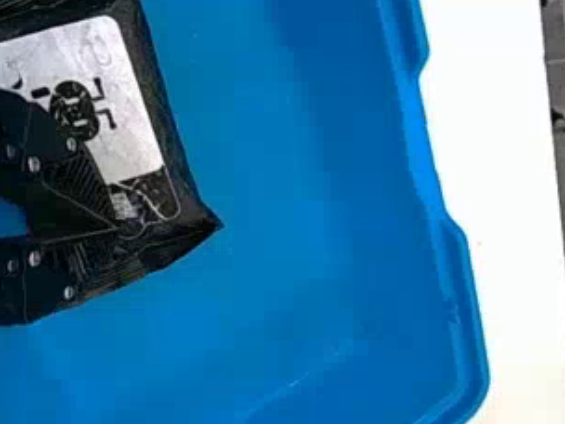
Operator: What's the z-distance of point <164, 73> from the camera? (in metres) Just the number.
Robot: 0.198
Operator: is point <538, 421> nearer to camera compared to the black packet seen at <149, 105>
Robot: No
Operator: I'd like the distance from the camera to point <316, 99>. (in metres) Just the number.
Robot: 0.230
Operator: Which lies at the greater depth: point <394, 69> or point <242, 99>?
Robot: point <242, 99>
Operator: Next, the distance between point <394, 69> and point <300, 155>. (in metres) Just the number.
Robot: 0.077
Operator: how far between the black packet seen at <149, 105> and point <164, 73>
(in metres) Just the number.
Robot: 0.029
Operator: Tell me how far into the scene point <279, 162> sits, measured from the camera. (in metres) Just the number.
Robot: 0.239
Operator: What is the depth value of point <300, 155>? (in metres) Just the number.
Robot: 0.244
